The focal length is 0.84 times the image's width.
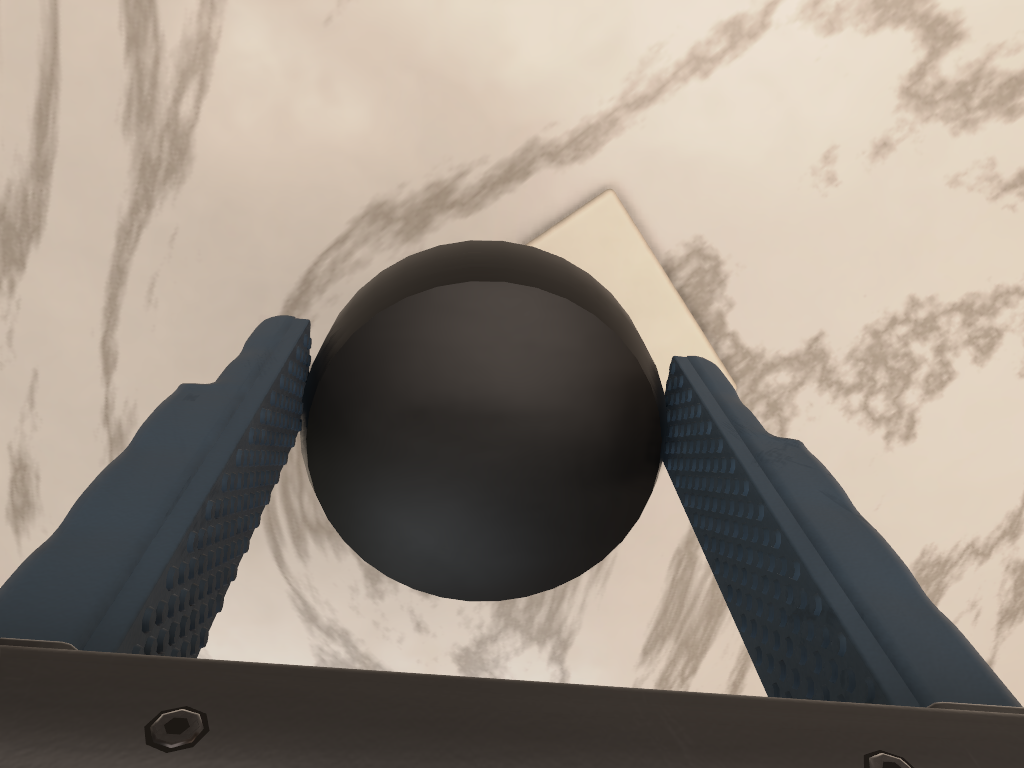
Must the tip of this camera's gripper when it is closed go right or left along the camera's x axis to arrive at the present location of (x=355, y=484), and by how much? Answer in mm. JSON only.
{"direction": "left", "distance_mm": 29}

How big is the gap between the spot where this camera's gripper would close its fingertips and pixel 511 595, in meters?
0.051

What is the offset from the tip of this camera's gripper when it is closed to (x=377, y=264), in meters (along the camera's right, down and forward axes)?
(-0.051, -0.051, 0.159)

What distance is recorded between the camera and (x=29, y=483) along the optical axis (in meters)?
0.400

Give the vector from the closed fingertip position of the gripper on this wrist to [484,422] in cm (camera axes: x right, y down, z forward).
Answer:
(0.0, 0.8, -2.4)

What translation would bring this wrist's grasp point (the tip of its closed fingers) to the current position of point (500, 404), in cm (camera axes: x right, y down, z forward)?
(0.3, 0.4, -2.5)

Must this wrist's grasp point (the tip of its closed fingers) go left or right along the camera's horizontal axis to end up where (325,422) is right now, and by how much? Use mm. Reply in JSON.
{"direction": "left", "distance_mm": 35}

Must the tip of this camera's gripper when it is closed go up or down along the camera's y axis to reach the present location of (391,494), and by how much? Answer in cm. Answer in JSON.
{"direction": "down", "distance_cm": 2.4}

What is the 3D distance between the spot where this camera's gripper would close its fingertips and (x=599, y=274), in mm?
172

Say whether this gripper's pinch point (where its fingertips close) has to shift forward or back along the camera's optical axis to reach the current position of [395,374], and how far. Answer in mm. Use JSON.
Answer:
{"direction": "back", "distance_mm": 26}

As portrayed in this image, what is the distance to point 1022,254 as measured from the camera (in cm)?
37.7

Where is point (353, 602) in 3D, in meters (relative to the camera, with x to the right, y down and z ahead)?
(-0.079, 0.109, 0.432)

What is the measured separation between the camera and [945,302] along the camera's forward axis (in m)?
0.384

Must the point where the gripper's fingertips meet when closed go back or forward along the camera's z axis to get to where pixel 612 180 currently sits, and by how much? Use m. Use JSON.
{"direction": "forward", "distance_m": 0.150}

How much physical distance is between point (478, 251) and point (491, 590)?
3.14 inches

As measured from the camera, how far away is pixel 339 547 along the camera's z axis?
16.51 inches

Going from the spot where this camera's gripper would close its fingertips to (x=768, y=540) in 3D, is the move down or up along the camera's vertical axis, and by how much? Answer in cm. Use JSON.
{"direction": "down", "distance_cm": 2.5}

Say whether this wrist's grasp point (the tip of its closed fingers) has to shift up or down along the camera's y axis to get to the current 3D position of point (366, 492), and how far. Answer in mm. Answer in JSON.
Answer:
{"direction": "down", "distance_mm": 24}

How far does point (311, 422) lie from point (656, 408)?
7.6 centimetres

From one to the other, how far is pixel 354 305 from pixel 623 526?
3.15 inches
